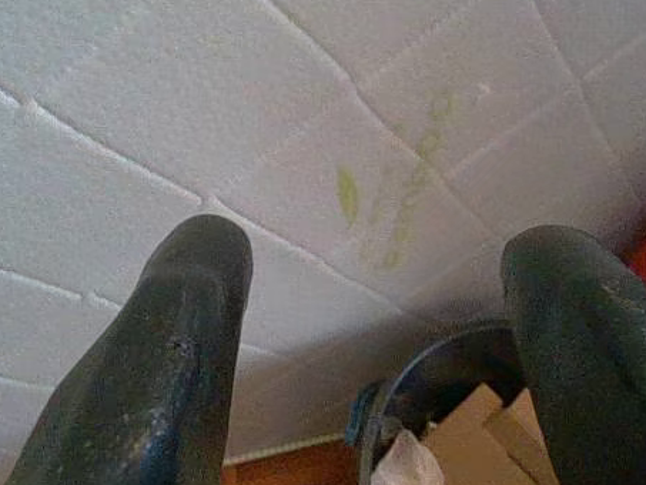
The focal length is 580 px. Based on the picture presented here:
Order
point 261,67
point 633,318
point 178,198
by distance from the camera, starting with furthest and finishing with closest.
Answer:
point 178,198 > point 261,67 > point 633,318

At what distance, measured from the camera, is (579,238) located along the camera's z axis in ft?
0.291

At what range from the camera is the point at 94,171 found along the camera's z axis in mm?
294

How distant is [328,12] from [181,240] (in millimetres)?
200

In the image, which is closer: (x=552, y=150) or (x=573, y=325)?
(x=573, y=325)

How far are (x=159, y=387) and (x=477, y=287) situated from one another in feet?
1.544

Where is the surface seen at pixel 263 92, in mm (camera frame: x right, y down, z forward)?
(-30, -74, 285)

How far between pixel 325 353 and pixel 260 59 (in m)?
0.313

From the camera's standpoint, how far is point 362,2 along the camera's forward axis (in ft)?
0.859

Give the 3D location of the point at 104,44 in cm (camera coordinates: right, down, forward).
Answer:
(-9.2, -8.3, 24.3)

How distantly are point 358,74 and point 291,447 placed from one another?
0.492m

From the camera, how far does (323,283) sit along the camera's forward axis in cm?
43.5

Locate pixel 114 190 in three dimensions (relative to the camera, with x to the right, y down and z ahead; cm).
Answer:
(-11.0, -2.7, 30.7)

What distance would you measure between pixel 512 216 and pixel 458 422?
0.688 ft

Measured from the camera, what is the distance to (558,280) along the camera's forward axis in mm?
80

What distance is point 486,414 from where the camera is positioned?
0.529 m

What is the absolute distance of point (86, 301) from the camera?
14.64 inches

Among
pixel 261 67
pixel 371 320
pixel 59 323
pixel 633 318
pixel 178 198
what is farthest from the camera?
pixel 371 320

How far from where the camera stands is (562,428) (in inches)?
3.10

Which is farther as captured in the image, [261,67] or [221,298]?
[261,67]

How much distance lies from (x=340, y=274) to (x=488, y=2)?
0.722ft

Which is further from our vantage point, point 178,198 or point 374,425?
point 374,425

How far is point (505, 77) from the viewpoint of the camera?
12.80 inches
